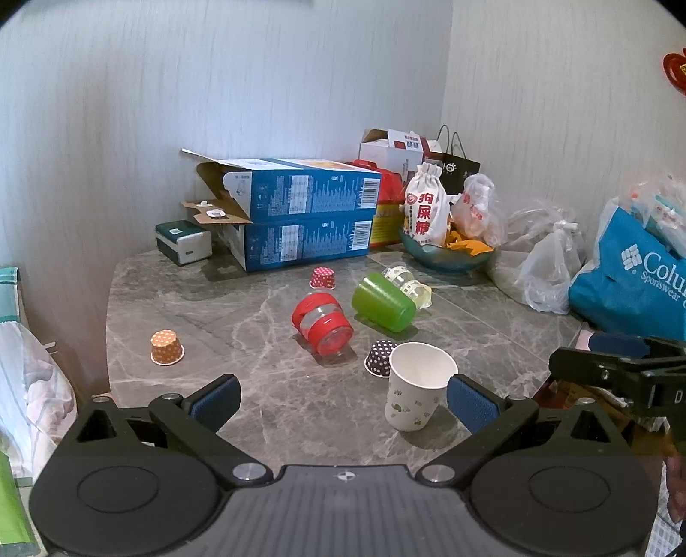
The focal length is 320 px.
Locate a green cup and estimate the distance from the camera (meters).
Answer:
[383, 302], 0.474 meters

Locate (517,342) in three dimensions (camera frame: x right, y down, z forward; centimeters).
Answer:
(30.6, 6.6, 49.9)

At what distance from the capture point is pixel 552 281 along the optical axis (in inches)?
23.63

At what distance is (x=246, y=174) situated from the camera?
1.682 feet

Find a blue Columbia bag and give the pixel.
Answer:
(634,278)

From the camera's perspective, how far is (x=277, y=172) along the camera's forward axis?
1.783 feet

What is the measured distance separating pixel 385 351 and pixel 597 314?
1.752ft

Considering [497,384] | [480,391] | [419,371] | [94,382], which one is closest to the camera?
[480,391]

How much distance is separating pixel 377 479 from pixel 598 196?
106.9 cm

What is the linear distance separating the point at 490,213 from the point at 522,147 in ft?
1.526

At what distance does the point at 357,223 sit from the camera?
718 millimetres

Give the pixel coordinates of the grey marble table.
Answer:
[240, 308]

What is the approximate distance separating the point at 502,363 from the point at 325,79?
843 millimetres

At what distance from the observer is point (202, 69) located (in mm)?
547

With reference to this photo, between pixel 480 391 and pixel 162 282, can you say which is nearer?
pixel 480 391

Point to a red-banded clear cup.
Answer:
(322, 323)

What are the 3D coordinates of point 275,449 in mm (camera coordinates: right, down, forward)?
(-67, 144, 289)

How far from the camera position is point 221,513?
45mm

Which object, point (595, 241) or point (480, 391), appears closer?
point (480, 391)

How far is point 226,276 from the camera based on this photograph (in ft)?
1.961

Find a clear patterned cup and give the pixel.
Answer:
[407,281]

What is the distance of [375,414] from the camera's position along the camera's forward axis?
34.5 cm

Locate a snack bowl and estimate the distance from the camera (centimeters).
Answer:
[446,253], 65.7 centimeters
